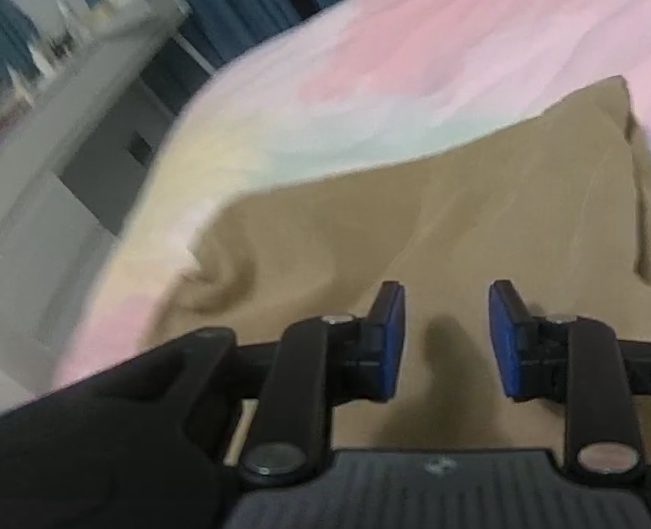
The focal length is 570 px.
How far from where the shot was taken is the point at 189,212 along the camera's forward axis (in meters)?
0.500

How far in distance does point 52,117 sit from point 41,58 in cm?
41.0

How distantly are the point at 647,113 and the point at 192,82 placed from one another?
6.540ft

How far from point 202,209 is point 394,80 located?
0.198 metres

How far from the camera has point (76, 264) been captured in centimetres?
127.0

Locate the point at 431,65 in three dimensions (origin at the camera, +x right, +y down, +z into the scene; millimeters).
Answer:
(80, -154, 418)

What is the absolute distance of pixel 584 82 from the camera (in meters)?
0.303

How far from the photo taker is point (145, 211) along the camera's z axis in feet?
1.919

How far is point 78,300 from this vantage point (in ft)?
4.110

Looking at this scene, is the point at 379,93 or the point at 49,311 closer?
the point at 379,93

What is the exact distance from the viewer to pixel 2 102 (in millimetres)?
1463

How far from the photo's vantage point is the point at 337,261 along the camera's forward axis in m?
0.249

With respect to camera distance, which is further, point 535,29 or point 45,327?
point 45,327

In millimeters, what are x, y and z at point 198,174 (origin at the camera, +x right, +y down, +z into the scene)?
(-124, -83, 537)

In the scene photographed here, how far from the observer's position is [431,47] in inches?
17.00

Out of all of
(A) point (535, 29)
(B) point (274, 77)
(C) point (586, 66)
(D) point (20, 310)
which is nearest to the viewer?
(C) point (586, 66)

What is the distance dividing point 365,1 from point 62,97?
105.9 centimetres

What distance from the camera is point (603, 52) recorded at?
0.308 m

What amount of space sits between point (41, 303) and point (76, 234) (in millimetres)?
198

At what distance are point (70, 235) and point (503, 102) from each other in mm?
1182

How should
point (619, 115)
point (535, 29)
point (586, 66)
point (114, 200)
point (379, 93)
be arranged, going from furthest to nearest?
point (114, 200) > point (379, 93) > point (535, 29) > point (586, 66) > point (619, 115)

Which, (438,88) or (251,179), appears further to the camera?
(251,179)

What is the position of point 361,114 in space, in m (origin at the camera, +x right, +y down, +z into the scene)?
(0.027, -0.115, 0.429)
